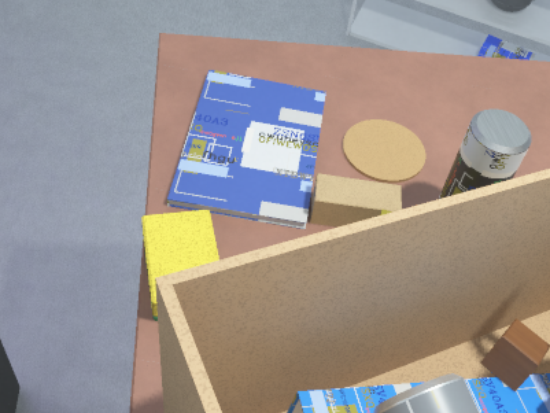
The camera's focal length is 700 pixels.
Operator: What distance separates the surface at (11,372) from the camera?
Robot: I'd say 55.6 in.
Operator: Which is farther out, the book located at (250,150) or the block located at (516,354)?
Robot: I'd go with the book.
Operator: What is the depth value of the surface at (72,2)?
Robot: Close to 90.3 in.
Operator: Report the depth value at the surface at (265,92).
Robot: I'd say 29.6 in.
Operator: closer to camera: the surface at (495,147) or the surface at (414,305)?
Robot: That's the surface at (414,305).
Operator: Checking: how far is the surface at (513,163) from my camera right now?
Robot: 22.3 in or so.
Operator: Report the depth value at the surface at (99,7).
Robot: Around 90.3 in.
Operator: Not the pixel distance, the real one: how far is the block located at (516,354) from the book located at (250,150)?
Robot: The distance is about 13.4 in.
